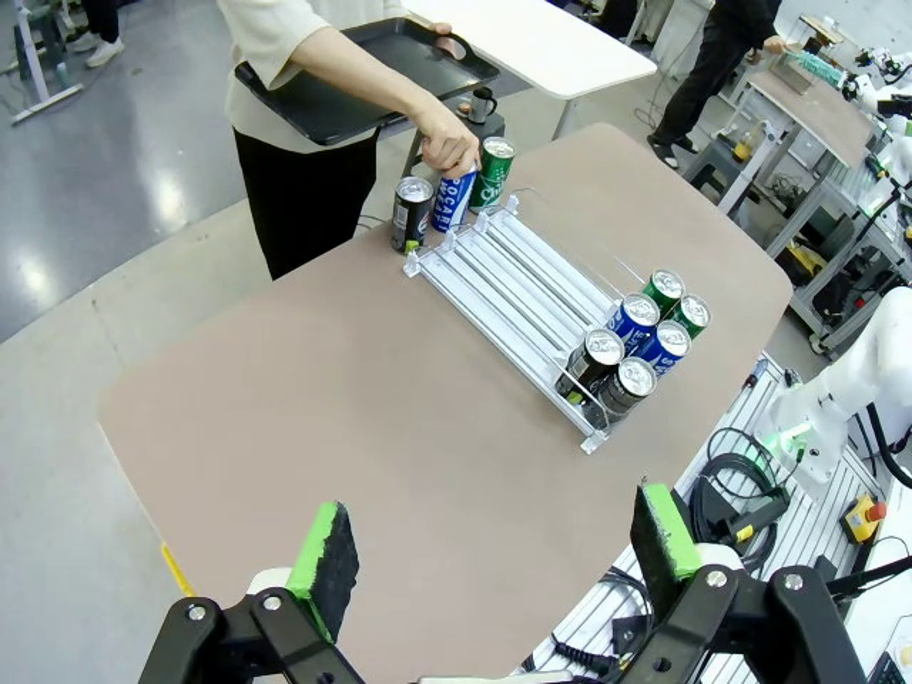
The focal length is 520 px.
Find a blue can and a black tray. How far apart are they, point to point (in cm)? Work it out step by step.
Blue can: pixel (634, 319), depth ≈ 62.0 cm
Black tray: pixel (328, 114), depth ≈ 69.4 cm
Gap across the image ≈ 51.5 cm
Depth gap = 69.4 - 62.0 = 7.4 cm
Total distance = √(gap across the image² + depth gap²) = √(51.5² + 7.4²) = 52.0 cm
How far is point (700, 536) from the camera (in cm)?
77.1
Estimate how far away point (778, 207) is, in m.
2.692
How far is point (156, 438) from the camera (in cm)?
56.3
